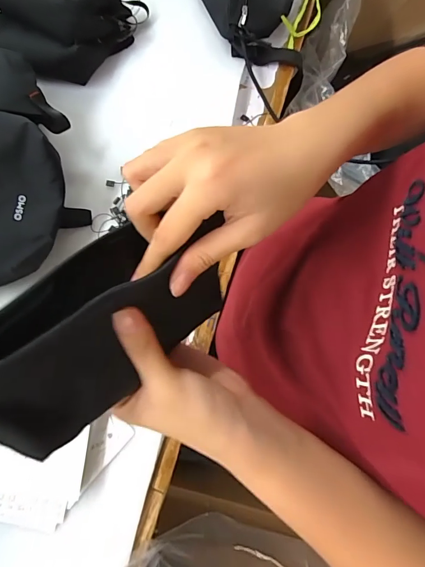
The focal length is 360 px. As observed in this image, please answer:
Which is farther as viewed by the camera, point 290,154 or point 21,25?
point 21,25

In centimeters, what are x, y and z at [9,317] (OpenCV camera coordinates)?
(-10.2, 1.4, 17.2)

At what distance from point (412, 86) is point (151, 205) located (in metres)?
0.231

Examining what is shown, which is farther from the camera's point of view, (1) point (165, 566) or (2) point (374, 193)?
(1) point (165, 566)

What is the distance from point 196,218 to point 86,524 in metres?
0.339

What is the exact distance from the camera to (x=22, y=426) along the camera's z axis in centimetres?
18.4

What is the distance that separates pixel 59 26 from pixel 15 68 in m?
0.087

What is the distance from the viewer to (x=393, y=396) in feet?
0.740

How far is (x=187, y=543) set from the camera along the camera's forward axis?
39.5 centimetres

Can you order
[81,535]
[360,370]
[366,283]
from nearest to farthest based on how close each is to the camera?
[360,370] < [366,283] < [81,535]

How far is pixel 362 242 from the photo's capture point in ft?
0.981

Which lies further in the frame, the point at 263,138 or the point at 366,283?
the point at 366,283

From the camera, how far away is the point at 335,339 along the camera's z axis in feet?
0.948

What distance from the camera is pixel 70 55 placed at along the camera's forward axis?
1.268ft

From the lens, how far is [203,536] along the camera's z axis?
408mm

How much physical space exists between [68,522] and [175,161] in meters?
0.367

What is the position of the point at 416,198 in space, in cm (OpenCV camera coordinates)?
(13.1, -6.0, 23.9)

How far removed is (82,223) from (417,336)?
1.114 ft

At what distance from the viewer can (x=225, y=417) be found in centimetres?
23.7

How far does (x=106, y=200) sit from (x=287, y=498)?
33.2cm

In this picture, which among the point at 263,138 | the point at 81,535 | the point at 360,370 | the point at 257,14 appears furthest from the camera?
the point at 257,14

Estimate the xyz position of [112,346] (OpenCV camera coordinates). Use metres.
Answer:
(-0.059, 0.032, 0.211)

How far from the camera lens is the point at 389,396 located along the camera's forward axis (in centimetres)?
22.8
